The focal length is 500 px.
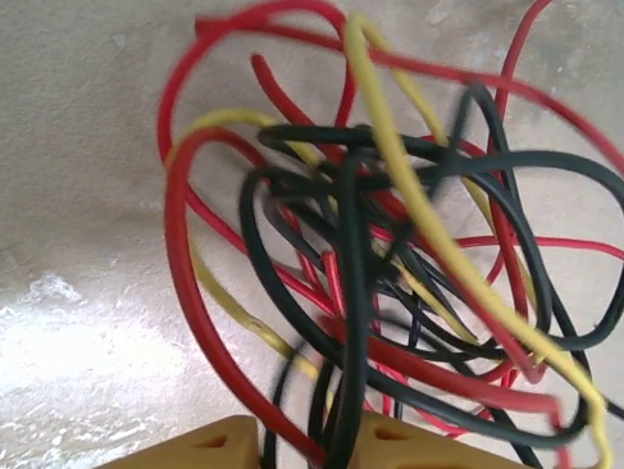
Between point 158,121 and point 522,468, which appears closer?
point 522,468

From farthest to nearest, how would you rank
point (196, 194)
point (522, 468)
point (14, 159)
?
point (196, 194) → point (14, 159) → point (522, 468)

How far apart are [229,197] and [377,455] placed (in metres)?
0.075

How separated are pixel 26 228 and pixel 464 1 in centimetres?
13.3

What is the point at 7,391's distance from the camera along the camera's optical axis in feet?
0.360

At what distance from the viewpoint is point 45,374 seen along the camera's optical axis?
114 millimetres

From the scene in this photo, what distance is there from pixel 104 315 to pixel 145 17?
2.67 inches

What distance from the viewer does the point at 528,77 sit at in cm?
17.8

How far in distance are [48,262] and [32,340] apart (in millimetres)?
19

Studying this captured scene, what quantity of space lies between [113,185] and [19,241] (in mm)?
22

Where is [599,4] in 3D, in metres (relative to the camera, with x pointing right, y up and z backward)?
(0.104, 0.084, -0.187)

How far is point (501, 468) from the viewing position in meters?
0.068

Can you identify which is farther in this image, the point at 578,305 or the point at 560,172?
the point at 578,305

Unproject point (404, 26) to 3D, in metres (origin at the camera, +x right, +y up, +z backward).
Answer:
(0.025, 0.057, -0.140)

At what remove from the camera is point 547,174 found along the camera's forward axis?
0.205m

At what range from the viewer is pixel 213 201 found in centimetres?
12.4

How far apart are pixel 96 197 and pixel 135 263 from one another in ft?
0.061

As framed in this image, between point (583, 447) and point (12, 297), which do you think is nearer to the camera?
point (12, 297)

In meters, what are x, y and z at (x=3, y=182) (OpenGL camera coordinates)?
(-0.061, 0.010, -0.097)

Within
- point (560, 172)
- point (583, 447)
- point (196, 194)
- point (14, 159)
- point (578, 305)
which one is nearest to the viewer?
point (14, 159)

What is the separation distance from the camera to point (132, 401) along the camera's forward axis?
13.0 centimetres

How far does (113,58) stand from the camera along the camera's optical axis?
10.1cm

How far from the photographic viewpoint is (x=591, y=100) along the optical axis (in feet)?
0.673
